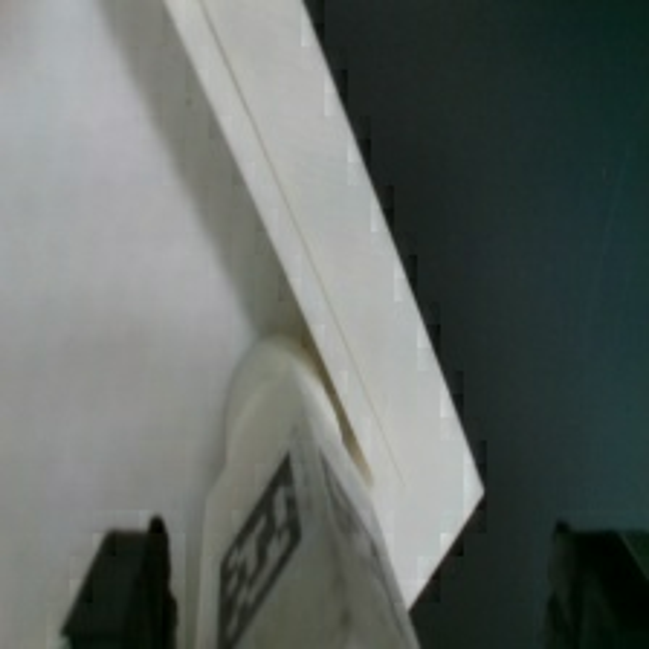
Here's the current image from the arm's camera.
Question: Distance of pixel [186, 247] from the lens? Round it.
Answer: ~0.14 m

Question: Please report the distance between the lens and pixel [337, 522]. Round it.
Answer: ~0.08 m

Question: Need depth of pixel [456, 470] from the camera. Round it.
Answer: ~0.14 m

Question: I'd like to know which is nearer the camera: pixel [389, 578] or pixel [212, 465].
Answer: pixel [389, 578]

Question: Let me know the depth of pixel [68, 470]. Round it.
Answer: ~0.14 m

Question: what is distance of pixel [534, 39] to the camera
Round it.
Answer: ~0.16 m

